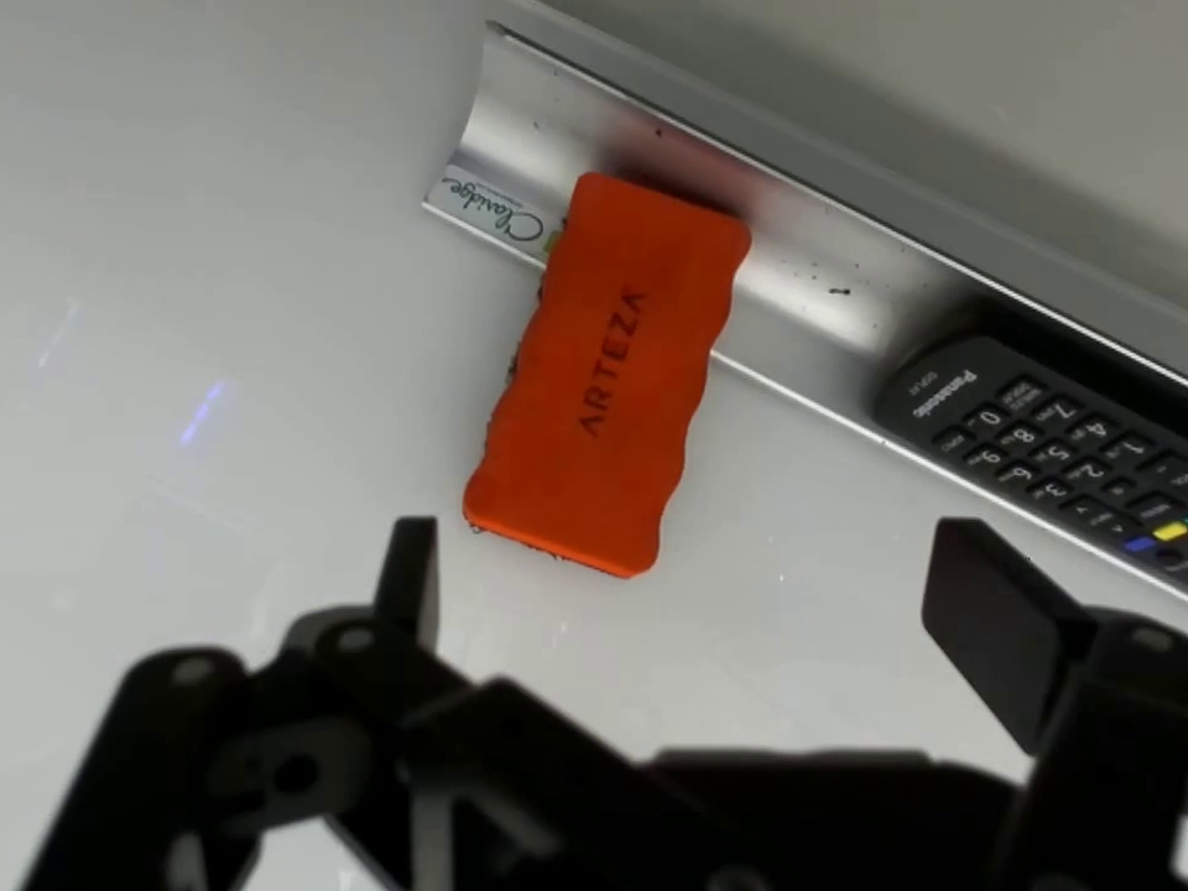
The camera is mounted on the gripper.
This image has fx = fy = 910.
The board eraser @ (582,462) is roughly 0.053 meters across.
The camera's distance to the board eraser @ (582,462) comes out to 0.249 meters.
